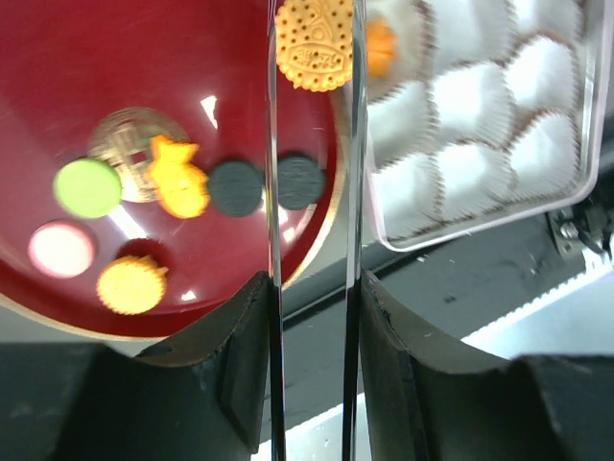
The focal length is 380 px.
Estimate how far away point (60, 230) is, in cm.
28.6
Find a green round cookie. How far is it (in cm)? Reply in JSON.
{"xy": [86, 187], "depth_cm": 27.5}
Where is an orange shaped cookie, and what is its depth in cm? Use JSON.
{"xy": [177, 178], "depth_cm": 27.7}
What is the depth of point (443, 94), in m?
0.279
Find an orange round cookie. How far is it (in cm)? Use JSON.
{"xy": [131, 284], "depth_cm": 29.1}
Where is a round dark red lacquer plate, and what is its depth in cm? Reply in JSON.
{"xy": [192, 58], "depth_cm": 26.4}
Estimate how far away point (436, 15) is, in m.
0.269
